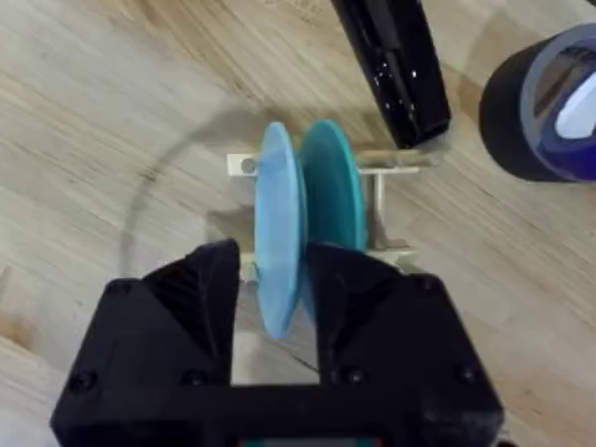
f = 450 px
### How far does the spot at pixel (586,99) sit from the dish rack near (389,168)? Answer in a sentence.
Between the dish rack near (389,168) and the spot at pixel (586,99), the distance is 0.121 m.

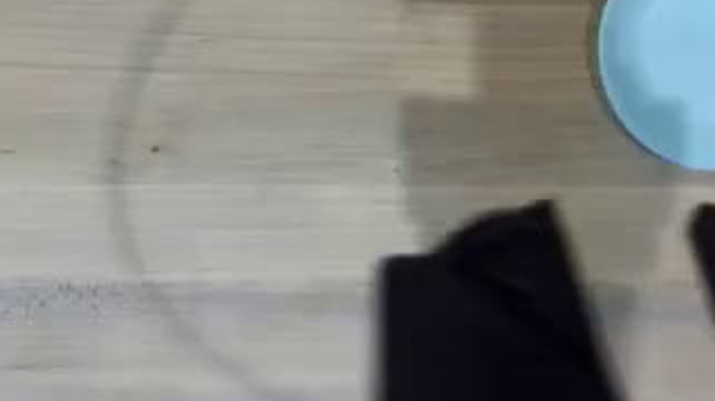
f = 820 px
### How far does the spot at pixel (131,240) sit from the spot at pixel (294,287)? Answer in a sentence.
Between the spot at pixel (294,287) and the spot at pixel (131,240), the distance is 0.079 m.

